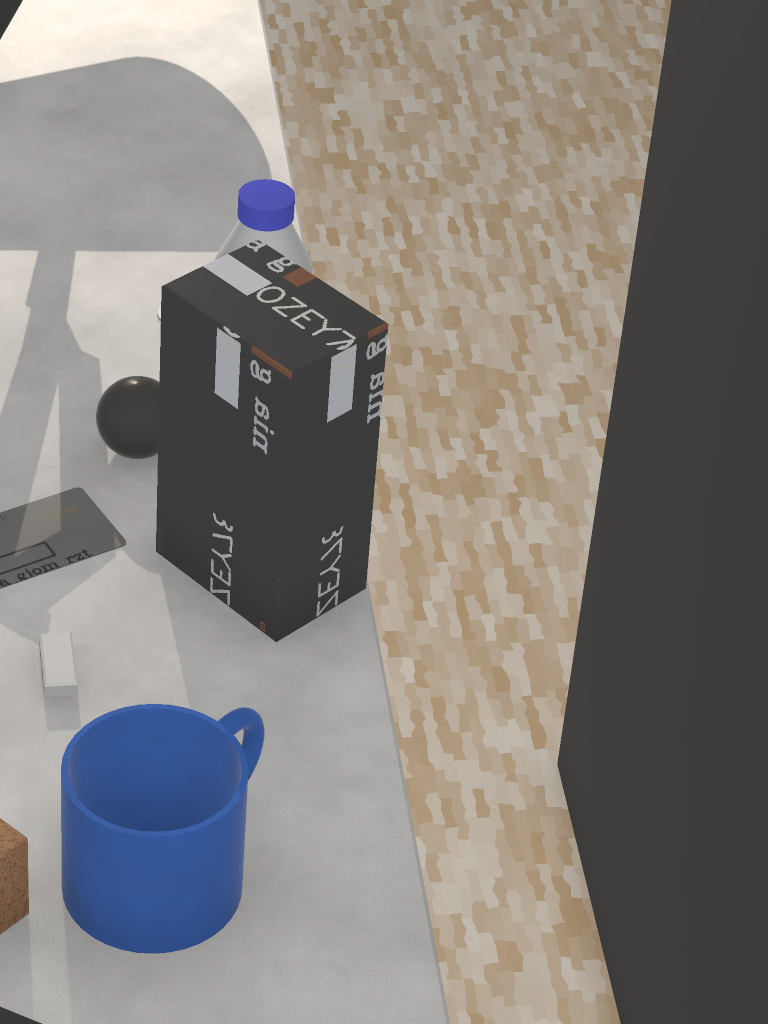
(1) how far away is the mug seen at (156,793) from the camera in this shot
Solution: About 1.33 meters.
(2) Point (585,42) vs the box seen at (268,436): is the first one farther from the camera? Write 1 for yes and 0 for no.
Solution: 1
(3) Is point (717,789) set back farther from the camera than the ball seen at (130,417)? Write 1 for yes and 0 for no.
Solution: 1
